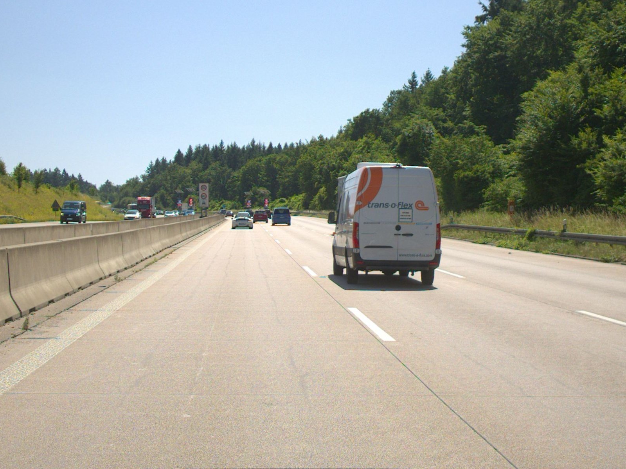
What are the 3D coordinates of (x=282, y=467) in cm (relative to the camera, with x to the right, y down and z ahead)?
(-19, 148, 854)

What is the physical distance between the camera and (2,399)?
37.7 ft

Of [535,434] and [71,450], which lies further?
[535,434]

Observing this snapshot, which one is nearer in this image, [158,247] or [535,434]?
[535,434]

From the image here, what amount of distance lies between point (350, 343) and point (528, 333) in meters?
3.03

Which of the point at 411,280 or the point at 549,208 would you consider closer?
the point at 411,280

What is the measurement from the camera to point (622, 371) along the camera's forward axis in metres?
14.1

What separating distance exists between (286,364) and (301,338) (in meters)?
3.03

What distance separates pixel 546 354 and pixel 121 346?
5.08 metres

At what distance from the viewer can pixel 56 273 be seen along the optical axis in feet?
75.2

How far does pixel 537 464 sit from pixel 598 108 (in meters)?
67.8

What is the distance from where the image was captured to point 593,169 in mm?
73018

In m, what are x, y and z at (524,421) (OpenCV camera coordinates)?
(1.66, 1.46, 10.58)

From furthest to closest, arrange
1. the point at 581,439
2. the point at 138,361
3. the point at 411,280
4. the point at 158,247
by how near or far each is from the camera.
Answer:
the point at 158,247 > the point at 411,280 > the point at 138,361 > the point at 581,439

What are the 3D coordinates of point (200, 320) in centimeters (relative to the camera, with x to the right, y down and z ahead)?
(-169, 129, 2017)

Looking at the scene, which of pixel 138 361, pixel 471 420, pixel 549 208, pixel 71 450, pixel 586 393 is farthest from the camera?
pixel 549 208

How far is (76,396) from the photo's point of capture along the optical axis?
1168 cm

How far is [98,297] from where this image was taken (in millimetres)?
25228

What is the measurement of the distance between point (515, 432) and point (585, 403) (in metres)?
1.79

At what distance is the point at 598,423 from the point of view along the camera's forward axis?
1046 cm

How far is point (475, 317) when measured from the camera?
21.1m

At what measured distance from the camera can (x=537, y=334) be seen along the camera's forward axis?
60.7 feet

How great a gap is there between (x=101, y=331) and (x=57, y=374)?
479cm
